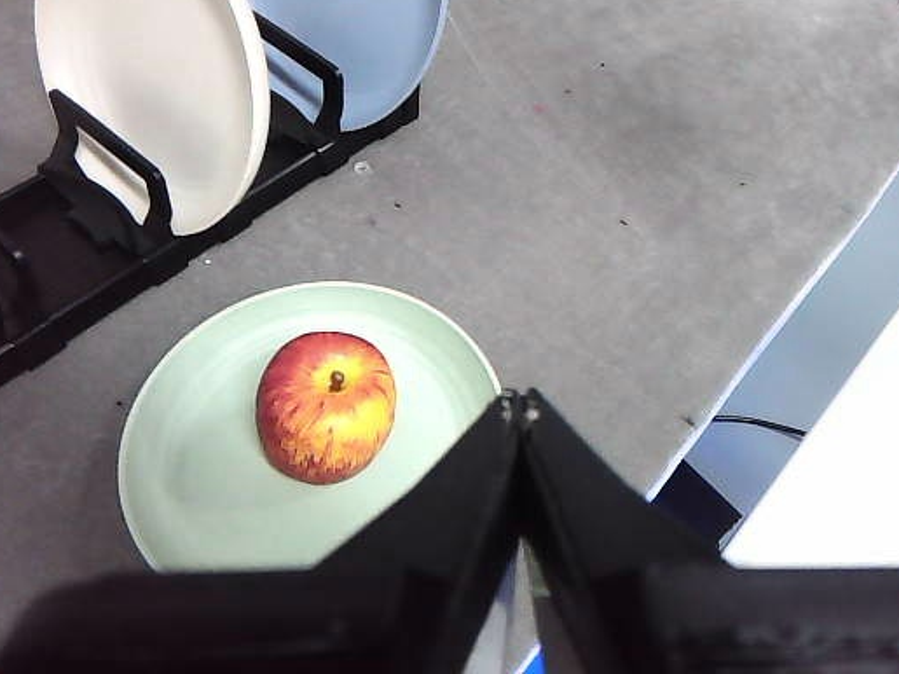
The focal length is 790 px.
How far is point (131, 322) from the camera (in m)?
0.478
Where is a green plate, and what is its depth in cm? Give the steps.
Position in the image: (212, 447)
Edges: (134, 541), (432, 307)
Span in the image = √((432 − 134)² + (541 − 307)²) = 379 px
Real span ≈ 19.6 cm
Distance from the camera = focal length × real span / span in the image = 790 × 19.6 / 379 = 40.9 cm
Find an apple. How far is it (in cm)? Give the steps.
Position in the image: (327, 405)
Edges: (325, 332), (325, 484)
Span in the image = 484 − 332 = 152 px
Real span ≈ 7.7 cm
Distance from the camera = focal length × real span / span in the image = 790 × 7.7 / 152 = 40.0 cm
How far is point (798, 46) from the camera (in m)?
0.745
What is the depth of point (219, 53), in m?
0.456
